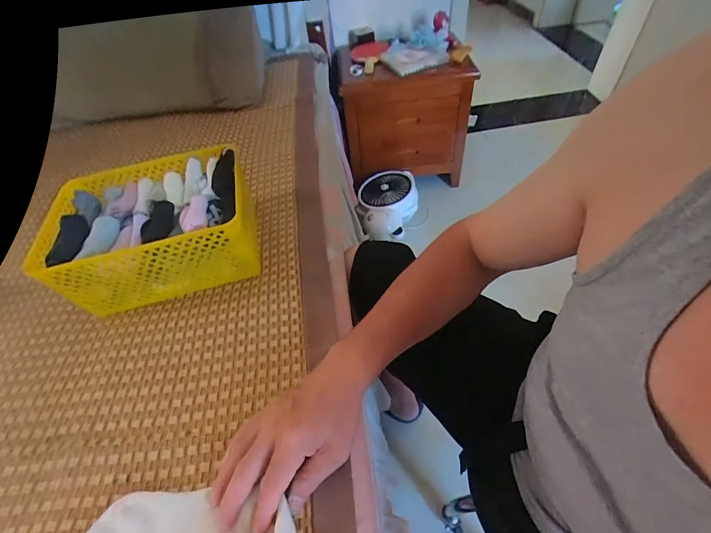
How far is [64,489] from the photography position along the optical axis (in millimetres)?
365

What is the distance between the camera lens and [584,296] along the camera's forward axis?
0.918ft

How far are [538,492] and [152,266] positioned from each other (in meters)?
0.531

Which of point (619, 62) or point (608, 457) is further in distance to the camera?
point (619, 62)

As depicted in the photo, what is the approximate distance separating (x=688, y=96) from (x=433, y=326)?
0.303 meters

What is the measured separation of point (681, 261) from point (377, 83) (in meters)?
0.977

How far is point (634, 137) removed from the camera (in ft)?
0.874

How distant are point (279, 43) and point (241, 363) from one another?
39.40 inches

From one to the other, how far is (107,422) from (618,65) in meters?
1.883

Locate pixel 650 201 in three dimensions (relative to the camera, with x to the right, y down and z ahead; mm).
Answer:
(249, -55, 294)

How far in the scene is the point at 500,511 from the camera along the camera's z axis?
1.720ft

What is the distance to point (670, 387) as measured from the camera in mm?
206

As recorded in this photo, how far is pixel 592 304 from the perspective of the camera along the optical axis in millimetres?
270

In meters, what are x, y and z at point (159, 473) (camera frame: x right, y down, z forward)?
(-0.211, 0.222, 0.372)

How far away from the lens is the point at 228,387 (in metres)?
0.425

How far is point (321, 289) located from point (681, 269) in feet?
1.300

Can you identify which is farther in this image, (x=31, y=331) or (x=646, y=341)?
(x=31, y=331)

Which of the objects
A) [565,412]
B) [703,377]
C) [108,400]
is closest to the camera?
[703,377]

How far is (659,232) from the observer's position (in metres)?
0.213

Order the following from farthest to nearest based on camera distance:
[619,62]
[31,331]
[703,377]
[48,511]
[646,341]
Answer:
[619,62] > [31,331] > [48,511] > [646,341] > [703,377]

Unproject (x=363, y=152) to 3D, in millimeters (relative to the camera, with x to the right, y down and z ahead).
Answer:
(31, -439, 1336)

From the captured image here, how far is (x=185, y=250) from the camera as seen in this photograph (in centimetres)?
45.5
